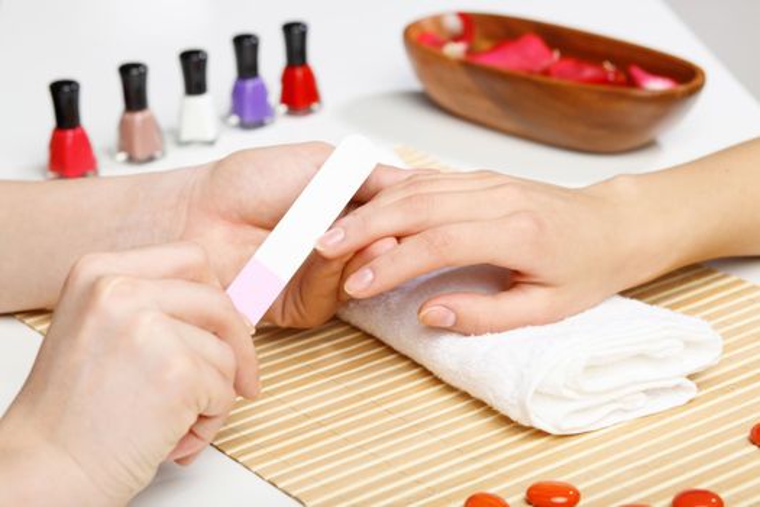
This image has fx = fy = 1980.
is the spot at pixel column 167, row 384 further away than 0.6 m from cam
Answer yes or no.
yes
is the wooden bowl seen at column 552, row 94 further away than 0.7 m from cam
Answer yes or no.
yes
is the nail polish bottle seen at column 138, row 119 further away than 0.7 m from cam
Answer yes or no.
yes
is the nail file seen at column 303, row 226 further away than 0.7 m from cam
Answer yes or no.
yes
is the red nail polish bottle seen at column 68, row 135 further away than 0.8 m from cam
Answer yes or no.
yes
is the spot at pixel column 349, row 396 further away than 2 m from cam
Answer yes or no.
no
